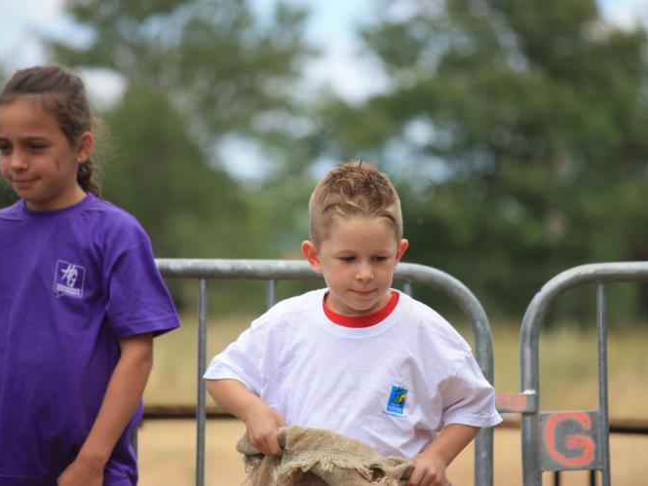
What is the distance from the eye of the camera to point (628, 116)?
45482mm

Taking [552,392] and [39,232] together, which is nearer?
[39,232]

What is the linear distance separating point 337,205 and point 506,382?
1829 cm

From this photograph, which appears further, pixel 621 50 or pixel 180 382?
pixel 621 50

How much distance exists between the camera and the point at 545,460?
24.3ft

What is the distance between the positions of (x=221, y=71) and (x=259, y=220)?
17.4 feet

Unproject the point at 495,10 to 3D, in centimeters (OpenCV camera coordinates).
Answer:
(354, -481, 4546)

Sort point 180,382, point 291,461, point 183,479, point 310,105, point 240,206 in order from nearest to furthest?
point 291,461 < point 183,479 < point 180,382 < point 240,206 < point 310,105

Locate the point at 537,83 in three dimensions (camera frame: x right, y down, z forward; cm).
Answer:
(423, -316, 4355)

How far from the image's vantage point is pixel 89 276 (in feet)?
18.9

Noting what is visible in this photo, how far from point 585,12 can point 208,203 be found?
14.9 metres

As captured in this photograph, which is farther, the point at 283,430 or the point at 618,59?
the point at 618,59

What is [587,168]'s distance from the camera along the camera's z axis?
46.0m

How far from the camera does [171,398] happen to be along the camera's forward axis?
2125 cm

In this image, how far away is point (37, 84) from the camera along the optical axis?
19.4 feet

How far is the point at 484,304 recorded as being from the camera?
153ft

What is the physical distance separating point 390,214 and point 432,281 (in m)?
2.02

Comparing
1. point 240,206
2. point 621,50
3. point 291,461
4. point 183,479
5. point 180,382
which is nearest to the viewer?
point 291,461

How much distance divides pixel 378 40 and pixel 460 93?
2.94 meters

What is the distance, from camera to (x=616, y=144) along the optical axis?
4492 cm

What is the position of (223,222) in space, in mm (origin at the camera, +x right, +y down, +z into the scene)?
(-2624, -535, 57539)

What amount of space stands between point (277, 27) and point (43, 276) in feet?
220

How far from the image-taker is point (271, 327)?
5707 mm
